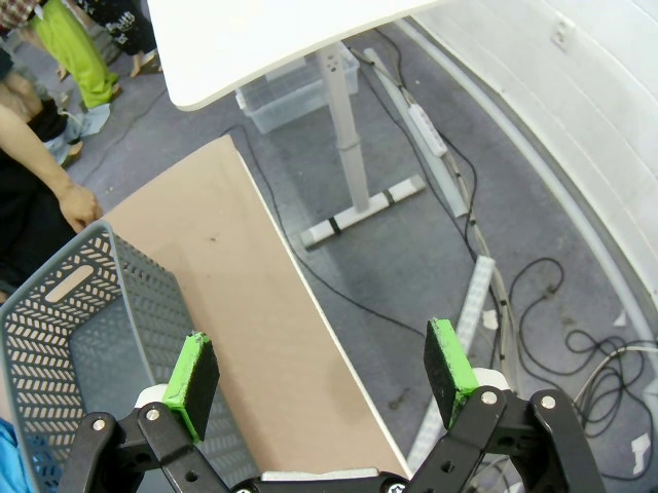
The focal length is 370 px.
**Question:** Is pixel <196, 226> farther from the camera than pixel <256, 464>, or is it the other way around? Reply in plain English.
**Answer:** Probably pixel <196, 226>.

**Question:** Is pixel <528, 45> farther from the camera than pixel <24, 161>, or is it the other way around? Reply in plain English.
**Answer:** Probably pixel <528, 45>.

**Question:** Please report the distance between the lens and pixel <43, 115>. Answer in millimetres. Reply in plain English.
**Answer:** Roughly 1571 millimetres from the viewpoint.

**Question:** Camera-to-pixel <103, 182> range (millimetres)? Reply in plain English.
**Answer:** Depth: 1728 millimetres.

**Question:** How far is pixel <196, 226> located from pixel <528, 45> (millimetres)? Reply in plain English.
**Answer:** Straight line: 1345 millimetres.

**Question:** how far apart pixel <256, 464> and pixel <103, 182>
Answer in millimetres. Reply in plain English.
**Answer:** I'd say 1901 millimetres.

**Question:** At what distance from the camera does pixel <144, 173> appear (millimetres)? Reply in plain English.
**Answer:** 1703 millimetres or so.

